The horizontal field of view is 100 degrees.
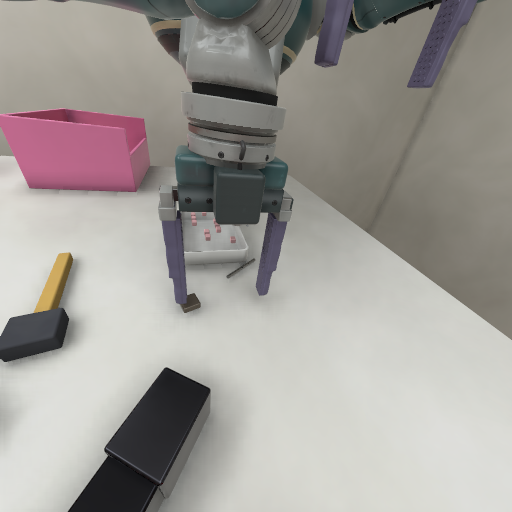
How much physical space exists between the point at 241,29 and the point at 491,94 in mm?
1874

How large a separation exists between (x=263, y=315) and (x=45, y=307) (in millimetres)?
218

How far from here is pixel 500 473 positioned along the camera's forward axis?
158 mm

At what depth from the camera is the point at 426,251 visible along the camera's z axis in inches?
61.30

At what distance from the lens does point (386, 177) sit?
5.759 ft

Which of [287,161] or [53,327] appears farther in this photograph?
[287,161]

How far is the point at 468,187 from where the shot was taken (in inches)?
51.42

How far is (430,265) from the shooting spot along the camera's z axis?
1535 mm

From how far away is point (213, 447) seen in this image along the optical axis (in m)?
0.150

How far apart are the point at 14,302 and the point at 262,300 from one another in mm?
264

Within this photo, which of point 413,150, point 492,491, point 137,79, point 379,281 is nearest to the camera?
point 492,491

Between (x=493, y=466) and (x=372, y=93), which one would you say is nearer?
(x=493, y=466)

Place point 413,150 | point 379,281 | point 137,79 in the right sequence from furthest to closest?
1. point 413,150
2. point 137,79
3. point 379,281

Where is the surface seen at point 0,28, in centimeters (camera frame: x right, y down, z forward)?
(-102.2, -91.0, 85.7)

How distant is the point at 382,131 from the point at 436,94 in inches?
15.39

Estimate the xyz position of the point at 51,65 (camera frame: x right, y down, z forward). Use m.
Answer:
(-0.904, -0.842, 0.947)

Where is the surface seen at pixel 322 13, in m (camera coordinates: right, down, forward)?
(0.112, -0.409, 0.362)

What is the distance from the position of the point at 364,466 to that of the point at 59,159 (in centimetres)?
64.7

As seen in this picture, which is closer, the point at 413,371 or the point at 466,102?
the point at 413,371

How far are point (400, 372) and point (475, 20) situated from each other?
2.121 meters

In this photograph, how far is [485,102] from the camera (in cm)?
121.4

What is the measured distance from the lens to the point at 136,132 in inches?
25.48

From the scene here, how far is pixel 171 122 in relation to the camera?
1.175 meters
